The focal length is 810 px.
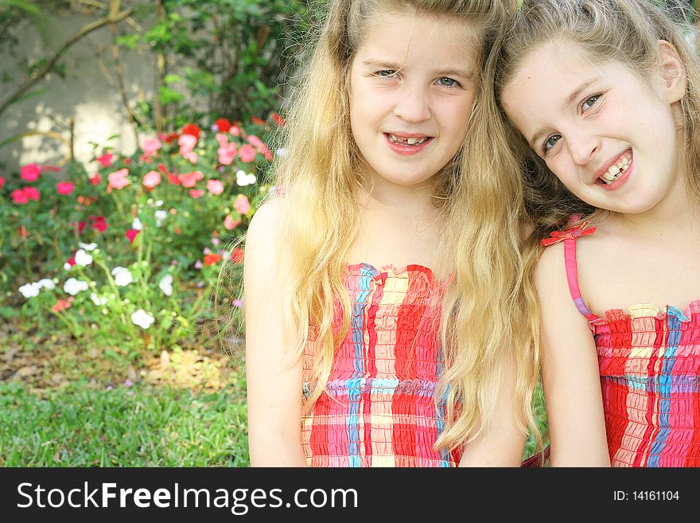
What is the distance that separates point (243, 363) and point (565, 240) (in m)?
1.35

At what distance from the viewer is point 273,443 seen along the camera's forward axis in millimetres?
1753

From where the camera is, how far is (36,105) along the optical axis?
527 cm

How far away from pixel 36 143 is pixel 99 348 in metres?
2.63

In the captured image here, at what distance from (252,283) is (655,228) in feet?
2.92

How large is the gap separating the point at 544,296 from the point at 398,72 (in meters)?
0.57

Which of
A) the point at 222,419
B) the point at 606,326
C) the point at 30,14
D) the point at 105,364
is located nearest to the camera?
the point at 606,326

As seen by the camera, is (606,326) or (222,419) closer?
(606,326)

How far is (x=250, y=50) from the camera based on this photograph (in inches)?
170

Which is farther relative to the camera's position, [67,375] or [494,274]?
[67,375]

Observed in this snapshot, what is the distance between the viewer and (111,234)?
147 inches

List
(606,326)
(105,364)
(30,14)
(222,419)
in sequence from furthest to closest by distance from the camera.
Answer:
1. (30,14)
2. (105,364)
3. (222,419)
4. (606,326)

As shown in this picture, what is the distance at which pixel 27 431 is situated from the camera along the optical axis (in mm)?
2498

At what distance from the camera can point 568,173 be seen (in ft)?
5.50

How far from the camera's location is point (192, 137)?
350 cm

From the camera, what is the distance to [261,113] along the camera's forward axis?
14.6 ft

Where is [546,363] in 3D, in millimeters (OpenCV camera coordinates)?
(423, 220, 1742)

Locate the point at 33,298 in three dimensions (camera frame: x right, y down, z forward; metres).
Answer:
(-1.27, 0.15, 3.23)

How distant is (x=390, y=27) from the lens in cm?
169

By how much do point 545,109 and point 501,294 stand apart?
41 cm

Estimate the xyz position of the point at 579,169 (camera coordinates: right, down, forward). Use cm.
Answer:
(47, -19, 166)

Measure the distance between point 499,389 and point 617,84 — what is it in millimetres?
682
